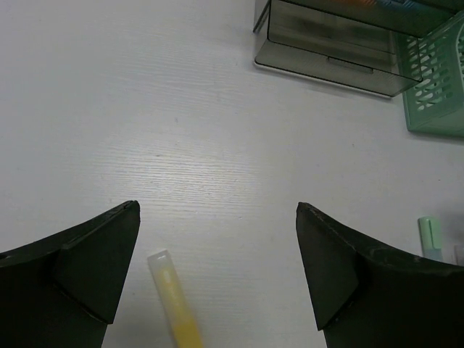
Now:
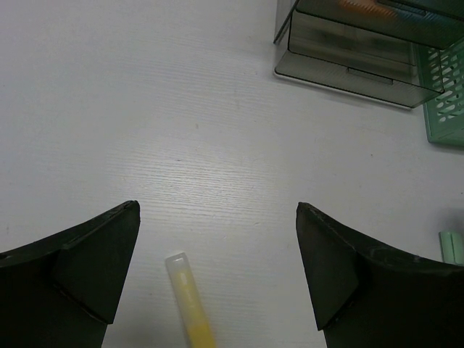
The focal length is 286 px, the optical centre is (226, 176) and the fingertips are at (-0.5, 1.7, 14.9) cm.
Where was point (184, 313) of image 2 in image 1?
[169, 311]
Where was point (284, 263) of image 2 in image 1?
[268, 256]
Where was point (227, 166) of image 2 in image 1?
[208, 160]
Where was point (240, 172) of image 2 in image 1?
[222, 166]
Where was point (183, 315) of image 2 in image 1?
[167, 313]
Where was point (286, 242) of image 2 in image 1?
[270, 235]
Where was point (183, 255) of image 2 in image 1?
[165, 253]
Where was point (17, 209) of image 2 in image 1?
out of view
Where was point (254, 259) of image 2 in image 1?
[238, 254]
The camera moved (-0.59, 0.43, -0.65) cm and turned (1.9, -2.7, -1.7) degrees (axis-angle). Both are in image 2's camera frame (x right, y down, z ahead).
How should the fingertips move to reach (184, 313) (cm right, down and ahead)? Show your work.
Same point in image 1: (169, 311)
Lens distortion: small
Without the rotation = (169, 311) rotated by (-1.9, 2.7, 1.7) degrees = (178, 320)
Parallax in y = 320 - 313 = 7 px, too small to triangulate
Estimated depth ≈ 30.3 cm
Right of the camera ≈ -4.5 cm
Down from the camera ≈ 14.7 cm
From the fingertips = (right, down, depth) - fingertips = (-4.5, 14.7, 30.3) - (-0.5, 1.7, 14.9) = (-4.0, 13.0, 15.4) cm
Is that point where the fingertips would close? no
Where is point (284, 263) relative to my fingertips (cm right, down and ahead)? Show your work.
Same point in image 1: (268, 256)
Lens distortion: small
Without the rotation = (268, 256) rotated by (-1.9, 2.7, 1.7) degrees = (280, 268)
Parallax in y = 268 - 263 = 5 px, too small to triangulate
Estimated depth ≈ 34.9 cm
Right of the camera = (x - centre x) * depth / focal length = (284 - 226) * 34.9 / 286 = 7.1 cm
Down from the camera = (y - centre y) * depth / focal length = (263 - 176) * 34.9 / 286 = 10.6 cm
From the fingertips = (right, down, depth) - fingertips = (7.1, 10.6, 34.9) - (-0.5, 1.7, 14.9) = (7.6, 8.9, 20.0) cm
Is that point where the fingertips would close? no
